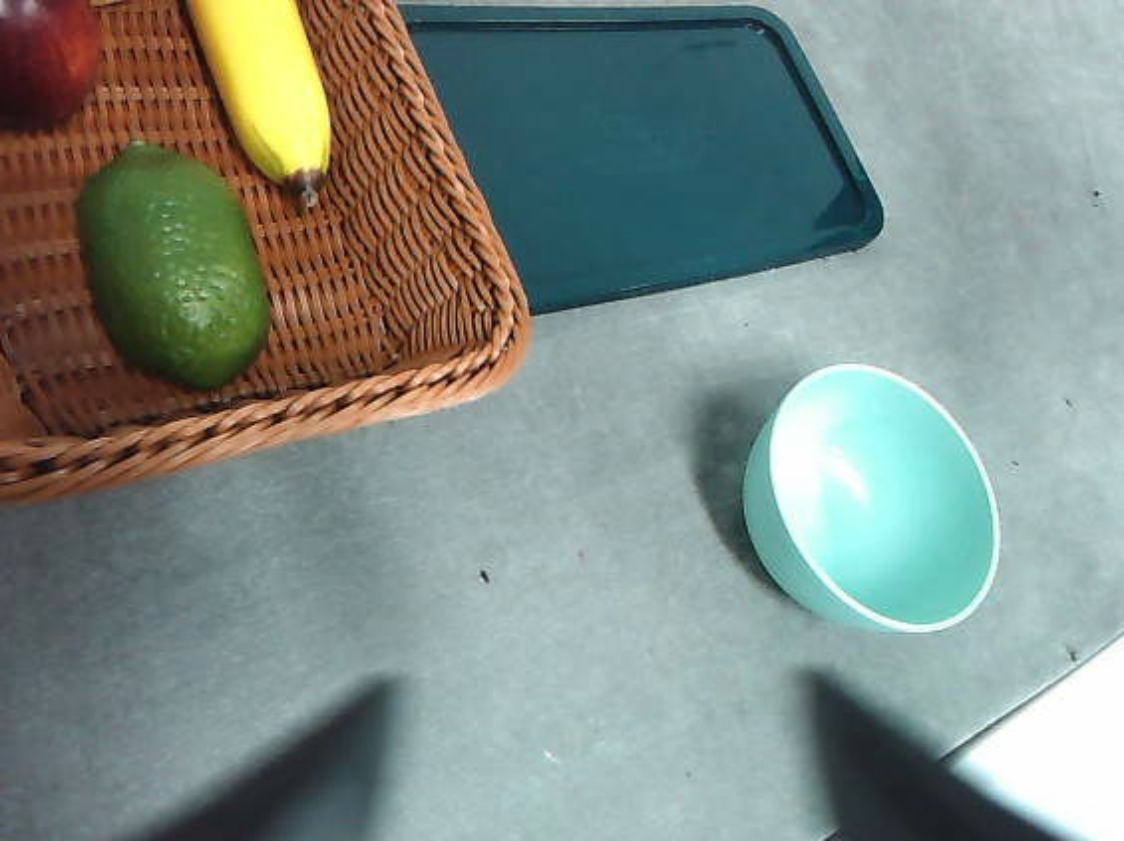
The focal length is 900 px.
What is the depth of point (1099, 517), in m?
0.526
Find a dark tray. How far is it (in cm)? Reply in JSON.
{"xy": [639, 150], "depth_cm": 47.1}
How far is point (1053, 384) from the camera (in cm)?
55.3
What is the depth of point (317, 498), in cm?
33.9
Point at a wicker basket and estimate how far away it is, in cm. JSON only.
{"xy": [432, 380], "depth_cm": 31.1}
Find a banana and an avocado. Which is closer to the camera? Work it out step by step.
Banana: at (263, 84), depth: about 33.6 cm
Avocado: at (174, 265), depth: about 28.4 cm
Compare the depths: 28.4 < 33.6
Closer: avocado
